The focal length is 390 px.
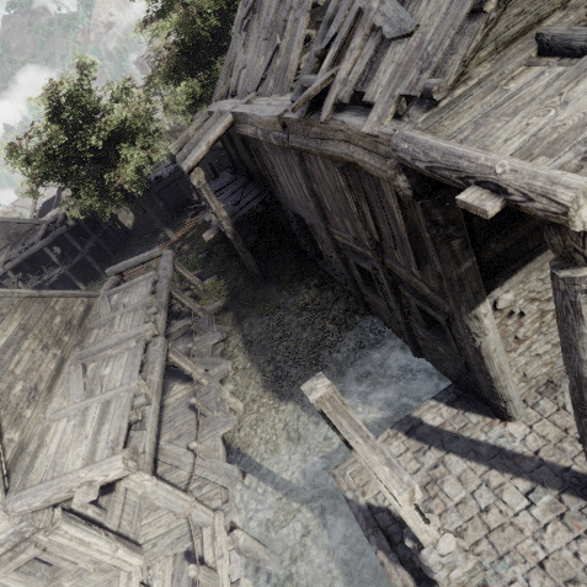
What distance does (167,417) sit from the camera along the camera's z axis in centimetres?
1179

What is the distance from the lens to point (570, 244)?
4.11m

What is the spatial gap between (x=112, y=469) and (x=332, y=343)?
25.5 feet

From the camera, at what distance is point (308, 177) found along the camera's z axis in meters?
9.74

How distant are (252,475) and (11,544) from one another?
5898mm

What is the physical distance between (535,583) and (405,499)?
4763 mm

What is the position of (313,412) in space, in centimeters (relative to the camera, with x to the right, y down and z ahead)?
(54, 355, 1164)

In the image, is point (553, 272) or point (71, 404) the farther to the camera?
point (71, 404)

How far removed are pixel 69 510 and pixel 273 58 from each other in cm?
1303

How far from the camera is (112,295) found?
14.3 metres

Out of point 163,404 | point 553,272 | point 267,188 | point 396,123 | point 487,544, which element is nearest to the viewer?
point 553,272

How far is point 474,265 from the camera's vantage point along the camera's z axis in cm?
612

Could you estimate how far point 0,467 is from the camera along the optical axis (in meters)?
7.36

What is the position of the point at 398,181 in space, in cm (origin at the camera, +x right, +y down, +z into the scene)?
(144, -156, 571)

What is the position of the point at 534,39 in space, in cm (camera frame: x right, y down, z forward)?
(307, -325, 541)

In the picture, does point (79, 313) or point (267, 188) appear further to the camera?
point (267, 188)

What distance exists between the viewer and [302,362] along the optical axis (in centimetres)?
1304

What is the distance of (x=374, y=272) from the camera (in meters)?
9.36

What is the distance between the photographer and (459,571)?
19.4 feet

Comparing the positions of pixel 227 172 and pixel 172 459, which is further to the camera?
pixel 227 172

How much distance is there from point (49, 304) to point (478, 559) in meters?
12.1

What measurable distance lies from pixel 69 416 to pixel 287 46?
1144cm

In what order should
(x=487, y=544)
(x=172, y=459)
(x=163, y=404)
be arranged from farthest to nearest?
(x=163, y=404) → (x=172, y=459) → (x=487, y=544)
